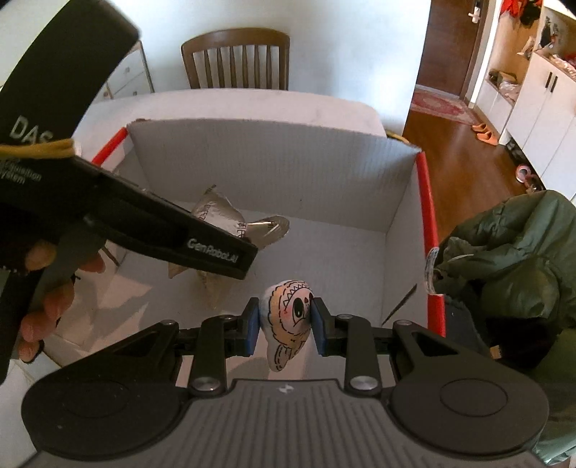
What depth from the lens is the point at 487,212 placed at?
1.574 ft

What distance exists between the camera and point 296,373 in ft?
0.636

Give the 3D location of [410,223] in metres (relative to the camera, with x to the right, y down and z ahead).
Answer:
(0.091, -0.012, 0.181)

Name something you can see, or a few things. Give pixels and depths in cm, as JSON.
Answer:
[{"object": "green jacket", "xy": [511, 252], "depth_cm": 38.6}, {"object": "brown chair", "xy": [236, 59], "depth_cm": 93.3}]

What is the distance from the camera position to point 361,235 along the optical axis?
0.268 meters

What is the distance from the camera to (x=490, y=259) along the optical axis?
0.439m

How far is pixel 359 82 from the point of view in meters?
1.023

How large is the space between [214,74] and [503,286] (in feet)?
4.074

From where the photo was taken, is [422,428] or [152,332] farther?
[152,332]

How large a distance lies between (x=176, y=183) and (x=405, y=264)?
0.243 metres

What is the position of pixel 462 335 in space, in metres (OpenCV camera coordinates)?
(0.322, 0.173, 0.391)

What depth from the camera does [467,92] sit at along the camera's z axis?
2031 millimetres

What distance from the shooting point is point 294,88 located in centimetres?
110.2

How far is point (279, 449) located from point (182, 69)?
143.5cm

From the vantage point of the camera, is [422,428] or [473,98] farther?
[473,98]

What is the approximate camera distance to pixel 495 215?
447 mm

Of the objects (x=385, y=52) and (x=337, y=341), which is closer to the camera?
(x=337, y=341)

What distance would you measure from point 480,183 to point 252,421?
196.1 cm
